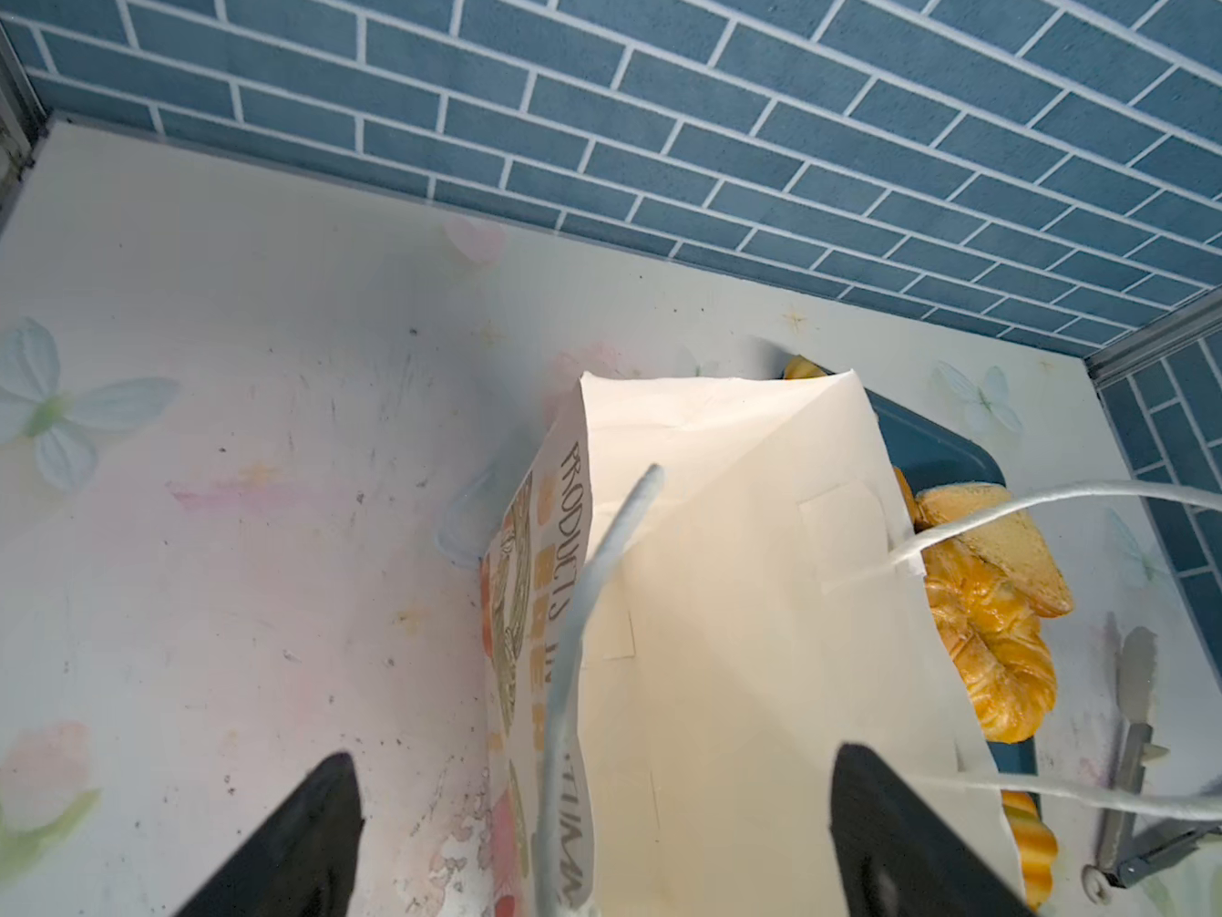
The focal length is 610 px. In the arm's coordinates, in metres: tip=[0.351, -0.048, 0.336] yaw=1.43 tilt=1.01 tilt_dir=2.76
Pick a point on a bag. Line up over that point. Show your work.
Bag: pixel (747, 664)
Where the gripper would land: (395, 783)
Offset right in the picture: about 0.152 m
Offset up in the picture: about 0.047 m
Picture right, in the arm's axes = (cos(yaw), sin(yaw)) = (cos(1.43), sin(1.43)) = (0.140, 0.990)
Picture up, in the arm's axes = (-sin(yaw), cos(yaw)) = (-0.990, 0.140)
Move = offset right * picture right + offset up * picture up = 0.152 * (0.140, 0.990) + 0.047 * (-0.990, 0.140) = (-0.025, 0.157) m
Goal = tip + move = (0.351, -0.048) + (-0.025, 0.157) = (0.326, 0.109) m
Length of the move = sqrt((-0.025)^2 + 0.157^2) = 0.159 m
Lined up to begin with (within 0.02 m)? 0.159 >= 0.02, so no
